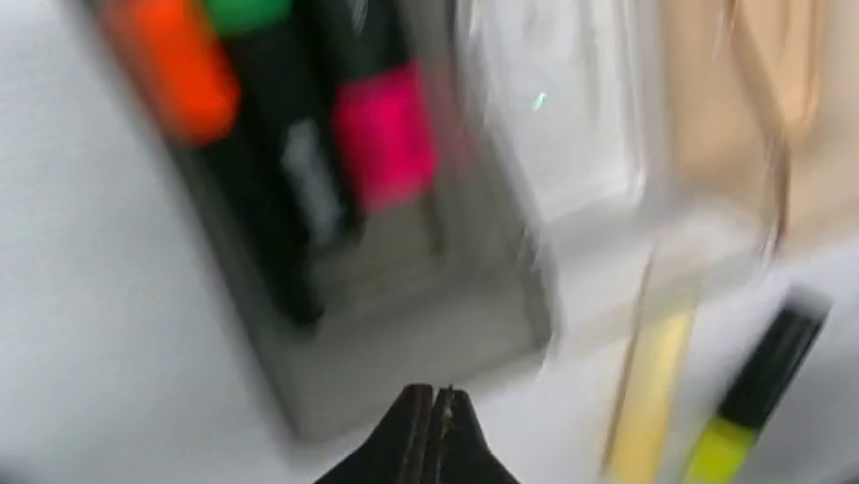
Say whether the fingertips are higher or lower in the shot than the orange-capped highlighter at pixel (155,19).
lower

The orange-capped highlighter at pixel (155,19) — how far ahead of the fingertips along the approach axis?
7.9 cm

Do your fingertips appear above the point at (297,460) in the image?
yes

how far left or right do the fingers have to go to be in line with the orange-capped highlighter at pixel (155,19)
6.7 cm left

